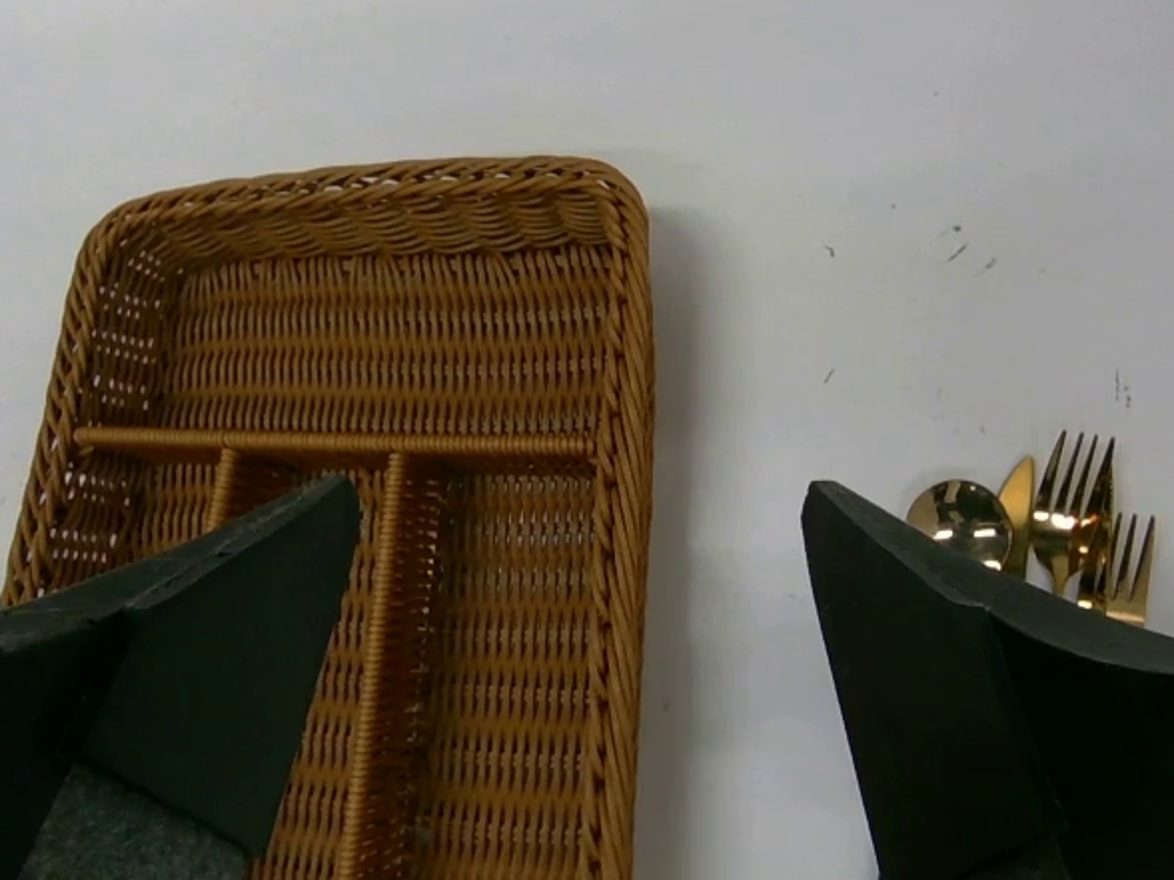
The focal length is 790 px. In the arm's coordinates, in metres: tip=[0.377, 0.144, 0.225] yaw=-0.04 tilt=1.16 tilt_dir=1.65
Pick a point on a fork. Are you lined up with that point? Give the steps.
Fork: pixel (1065, 519)
Where the gripper would land if lowered vertically: (718, 563)
Gap right in the image ≈ 0.139 m
Gap up in the image ≈ 0.016 m
Image right, in the arm's axes = (cos(yaw), sin(yaw)) = (cos(-0.04), sin(-0.04)) = (0.999, -0.040)
Image up, in the arm's axes = (-sin(yaw), cos(yaw)) = (0.040, 0.999)
Move = gap right · image right + gap up · image up = 0.139 · (0.999, -0.040) + 0.016 · (0.040, 0.999) = (0.140, 0.010) m
Goal = tip + move = (0.377, 0.144) + (0.140, 0.010) = (0.517, 0.154) m
Length of the move = √(0.140² + 0.010²) = 0.140 m
Lined up (within 0.02 m)? 0.140 ≥ 0.02, so no
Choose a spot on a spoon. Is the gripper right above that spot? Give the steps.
Spoon: pixel (963, 515)
Where the gripper would land if lowered vertically: (718, 563)
Gap right in the image ≈ 0.097 m
Gap up in the image ≈ 0.015 m
Image right, in the arm's axes = (cos(yaw), sin(yaw)) = (cos(-0.04), sin(-0.04)) = (0.999, -0.040)
Image up, in the arm's axes = (-sin(yaw), cos(yaw)) = (0.040, 0.999)
Move = gap right · image right + gap up · image up = 0.097 · (0.999, -0.040) + 0.015 · (0.040, 0.999) = (0.098, 0.011) m
Goal = tip + move = (0.377, 0.144) + (0.098, 0.011) = (0.475, 0.155) m
Length of the move = √(0.098² + 0.011²) = 0.099 m
Lined up (within 0.02 m)? 0.099 ≥ 0.02, so no
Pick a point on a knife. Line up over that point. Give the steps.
Knife: pixel (1017, 491)
Where the gripper would land if lowered vertically: (718, 563)
Gap right in the image ≈ 0.123 m
Gap up in the image ≈ 0.027 m
Image right, in the arm's axes = (cos(yaw), sin(yaw)) = (cos(-0.04), sin(-0.04)) = (0.999, -0.040)
Image up, in the arm's axes = (-sin(yaw), cos(yaw)) = (0.040, 0.999)
Move = gap right · image right + gap up · image up = 0.123 · (0.999, -0.040) + 0.027 · (0.040, 0.999) = (0.124, 0.022) m
Goal = tip + move = (0.377, 0.144) + (0.124, 0.022) = (0.501, 0.166) m
Length of the move = √(0.124² + 0.022²) = 0.126 m
Lined up already (within 0.02 m)? 0.126 ≥ 0.02, so no
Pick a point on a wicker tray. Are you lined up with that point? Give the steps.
Wicker tray: pixel (426, 330)
Where the gripper would land if lowered vertically: (718, 563)
Gap right in the image ≈ -0.142 m
Gap up in the image ≈ 0.117 m
Image right, in the arm's axes = (cos(yaw), sin(yaw)) = (cos(-0.04), sin(-0.04)) = (0.999, -0.040)
Image up, in the arm's axes = (-sin(yaw), cos(yaw)) = (0.040, 0.999)
Move = gap right · image right + gap up · image up = -0.142 · (0.999, -0.040) + 0.117 · (0.040, 0.999) = (-0.137, 0.123) m
Goal = tip + move = (0.377, 0.144) + (-0.137, 0.123) = (0.240, 0.267) m
Length of the move = √((-0.137)² + 0.123²) = 0.184 m
Lined up (within 0.02 m)? 0.184 ≥ 0.02, so no
